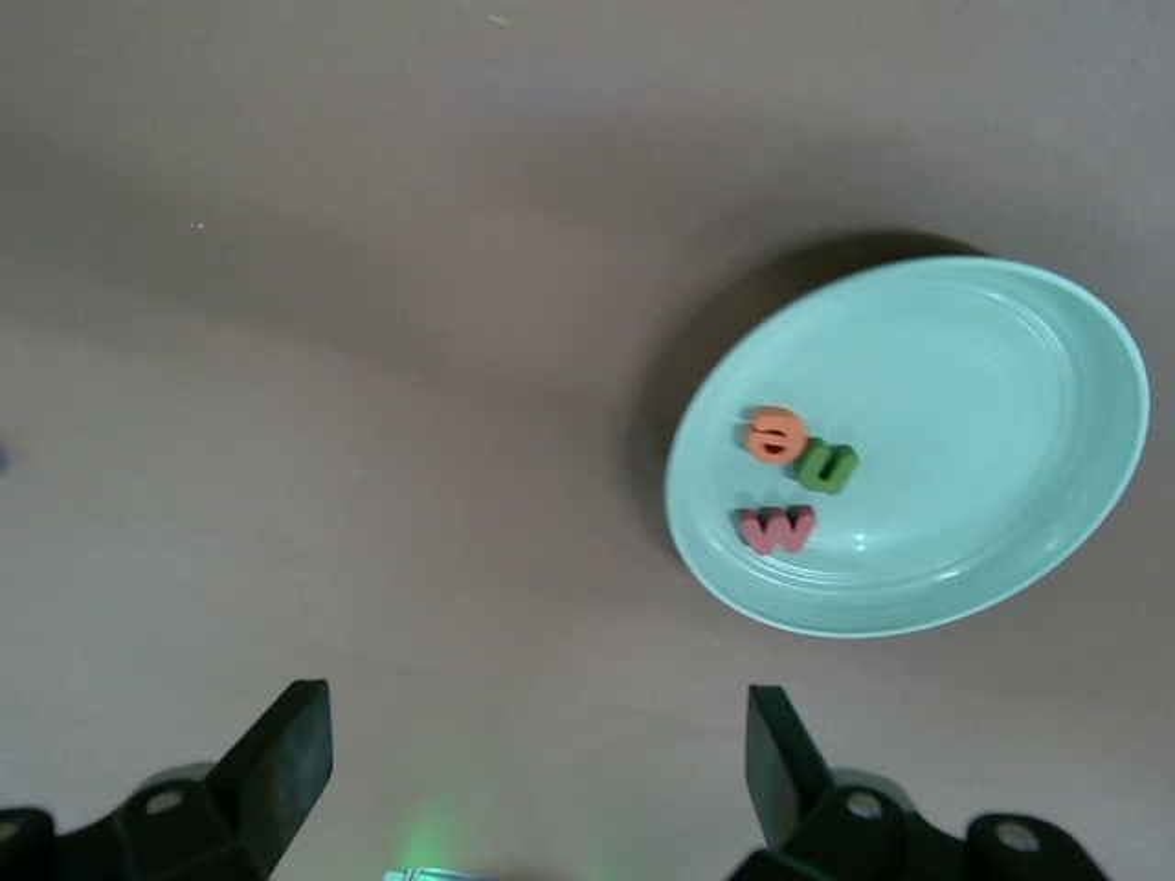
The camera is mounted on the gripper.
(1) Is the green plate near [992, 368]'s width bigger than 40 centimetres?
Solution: nope
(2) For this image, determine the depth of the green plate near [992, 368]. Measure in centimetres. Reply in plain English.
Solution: The green plate near [992, 368] sits 29.7 centimetres from the camera.
